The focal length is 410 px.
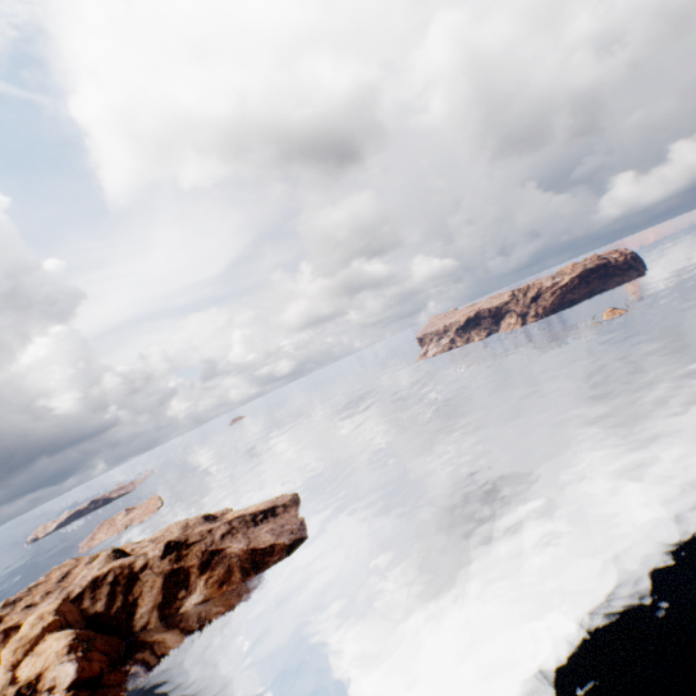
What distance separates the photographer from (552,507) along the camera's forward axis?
4670 centimetres

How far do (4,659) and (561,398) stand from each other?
9188 centimetres

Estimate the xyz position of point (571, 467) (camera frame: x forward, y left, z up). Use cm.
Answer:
(5271, -2940, -1591)

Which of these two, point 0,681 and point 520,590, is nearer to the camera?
point 520,590

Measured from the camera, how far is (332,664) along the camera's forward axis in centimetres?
3871

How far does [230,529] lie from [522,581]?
49272mm

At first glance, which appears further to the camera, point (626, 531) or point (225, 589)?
point (225, 589)

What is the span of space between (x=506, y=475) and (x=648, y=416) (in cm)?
2145

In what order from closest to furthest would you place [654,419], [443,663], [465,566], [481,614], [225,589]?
[443,663], [481,614], [465,566], [654,419], [225,589]

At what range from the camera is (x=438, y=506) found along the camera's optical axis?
58375 millimetres

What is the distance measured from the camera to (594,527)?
40543 millimetres

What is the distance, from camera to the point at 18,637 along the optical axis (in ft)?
178

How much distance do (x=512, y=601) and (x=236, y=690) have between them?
29.3 meters

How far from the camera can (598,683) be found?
2664 cm

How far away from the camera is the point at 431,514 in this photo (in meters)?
56.8

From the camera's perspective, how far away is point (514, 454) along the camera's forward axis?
6306cm

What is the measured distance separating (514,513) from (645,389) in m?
34.7

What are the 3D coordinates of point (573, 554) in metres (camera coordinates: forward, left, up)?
(38.35, -21.75, -20.01)

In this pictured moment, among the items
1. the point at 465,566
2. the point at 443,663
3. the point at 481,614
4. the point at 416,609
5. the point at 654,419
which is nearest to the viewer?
the point at 443,663

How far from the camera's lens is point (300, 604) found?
50.4 meters

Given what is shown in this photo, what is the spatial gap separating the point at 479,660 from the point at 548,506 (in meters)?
21.0

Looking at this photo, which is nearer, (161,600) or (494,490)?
(494,490)

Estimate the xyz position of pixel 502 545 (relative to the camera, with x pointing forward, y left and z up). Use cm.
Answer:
(4413, -1699, -2192)
